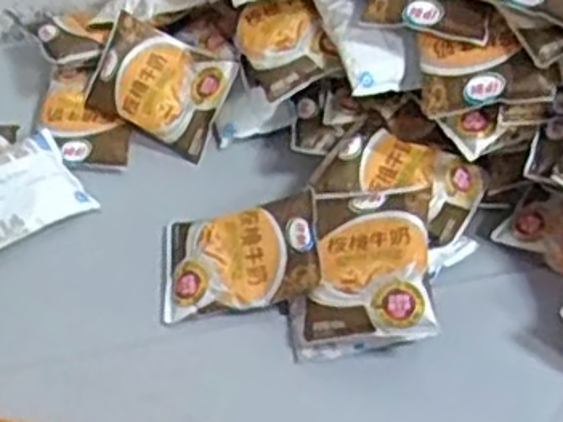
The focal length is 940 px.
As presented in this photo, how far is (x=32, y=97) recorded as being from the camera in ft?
3.021

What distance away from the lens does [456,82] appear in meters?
0.726

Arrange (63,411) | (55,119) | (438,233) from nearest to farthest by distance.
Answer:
(63,411) → (438,233) → (55,119)

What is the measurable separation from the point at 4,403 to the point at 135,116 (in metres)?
0.282

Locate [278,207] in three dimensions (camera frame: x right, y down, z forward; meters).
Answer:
(-0.003, -0.003, 0.763)

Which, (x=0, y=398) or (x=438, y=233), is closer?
(x=0, y=398)

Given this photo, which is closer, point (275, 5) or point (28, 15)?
point (275, 5)

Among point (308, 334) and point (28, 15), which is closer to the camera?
point (308, 334)

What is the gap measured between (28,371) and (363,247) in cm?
27.0

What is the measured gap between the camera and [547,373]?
711mm

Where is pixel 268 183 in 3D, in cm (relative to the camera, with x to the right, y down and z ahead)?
(-1.2, -2.5, 84.5)

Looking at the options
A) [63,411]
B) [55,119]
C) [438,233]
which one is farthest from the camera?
[55,119]

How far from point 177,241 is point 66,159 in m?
0.149

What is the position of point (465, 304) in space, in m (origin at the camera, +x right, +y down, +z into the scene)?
(0.146, 0.074, 0.755)

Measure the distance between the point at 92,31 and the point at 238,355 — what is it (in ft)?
1.162

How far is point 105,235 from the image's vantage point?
2.594 ft

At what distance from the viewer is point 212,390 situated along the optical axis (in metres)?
0.696

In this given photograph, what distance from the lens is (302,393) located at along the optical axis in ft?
2.311

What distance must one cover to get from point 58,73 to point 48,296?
242mm

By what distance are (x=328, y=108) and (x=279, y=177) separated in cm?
7.5

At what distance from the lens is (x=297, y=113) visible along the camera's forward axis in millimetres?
820

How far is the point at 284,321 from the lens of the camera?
0.728 m

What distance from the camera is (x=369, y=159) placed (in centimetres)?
77.4
